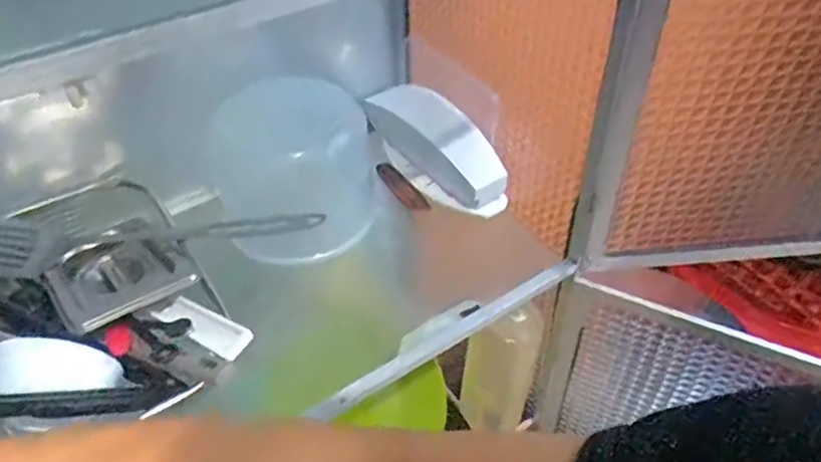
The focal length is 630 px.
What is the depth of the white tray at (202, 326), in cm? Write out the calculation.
Opposite edges: (151, 310), (235, 360)
Real span: about 7.7 cm
Span in pixels = sqrt((235 - 151)^2 + (360 - 310)^2) = 98 px
Distance = focal length * real span / span in pixels = 630 * 7.7 / 98 = 49.5 cm
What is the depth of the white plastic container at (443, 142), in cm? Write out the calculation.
Opposite edges: (378, 92), (502, 211)
Real span: about 19.7 cm
Span in pixels = sqrt((502 - 378)^2 + (211 - 92)^2) = 172 px
Distance = focal length * real span / span in pixels = 630 * 19.7 / 172 = 72.2 cm
